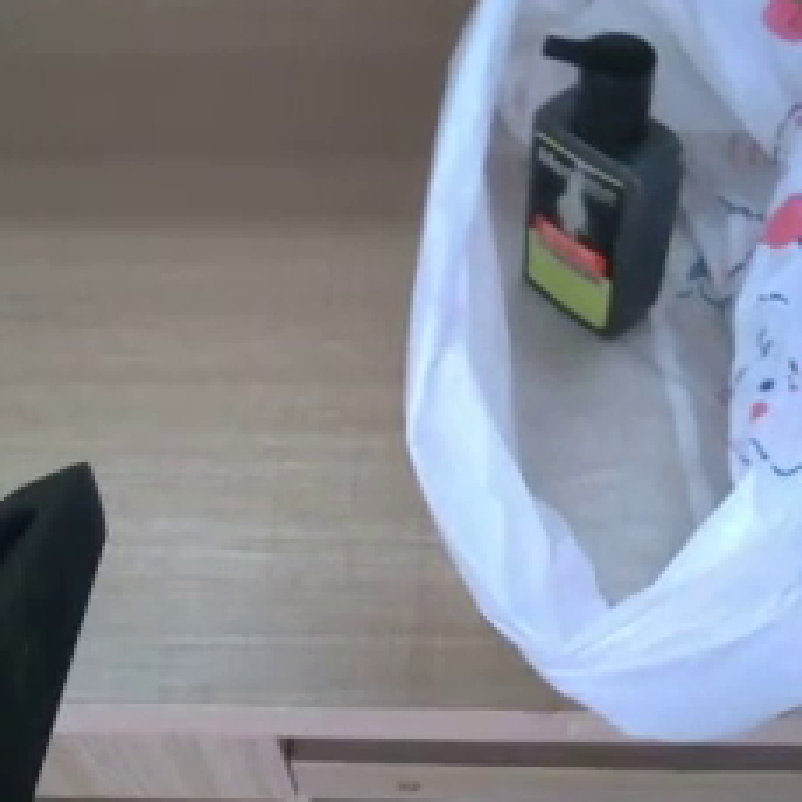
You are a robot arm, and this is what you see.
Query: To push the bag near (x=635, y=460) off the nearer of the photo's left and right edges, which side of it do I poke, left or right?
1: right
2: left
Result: 2
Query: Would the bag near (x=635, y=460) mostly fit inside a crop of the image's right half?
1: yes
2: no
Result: 1
